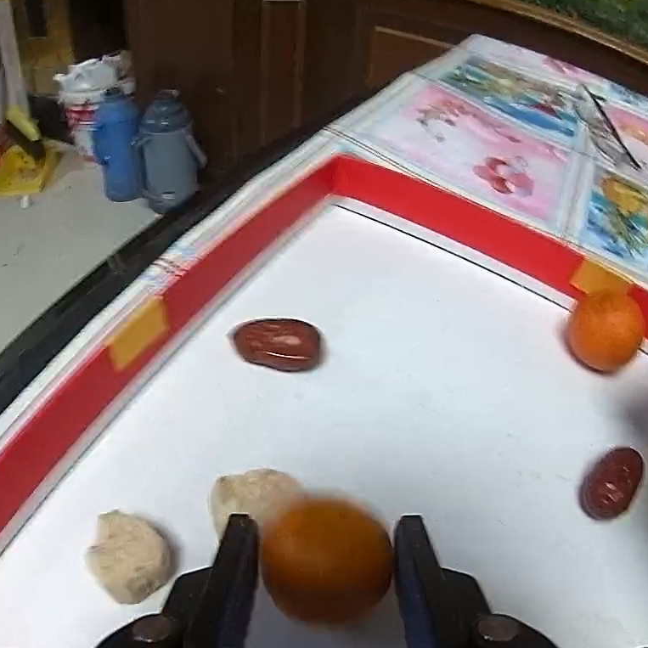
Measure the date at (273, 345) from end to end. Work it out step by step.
Actual span ≈ 3.0 cm
Edge pixels: (232, 345), (324, 345)
Span in the image = 324 - 232 = 92 px
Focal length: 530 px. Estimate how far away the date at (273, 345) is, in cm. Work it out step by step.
Distance from the camera = focal length · actual span / span in the image = 530 · 3.0 / 92 = 17.3 cm
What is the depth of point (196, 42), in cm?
110.4
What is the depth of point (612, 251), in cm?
25.0
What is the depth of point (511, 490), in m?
0.153
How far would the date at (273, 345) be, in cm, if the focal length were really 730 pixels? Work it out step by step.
Distance from the camera = focal length · actual span / span in the image = 730 · 3.0 / 92 = 23.8 cm
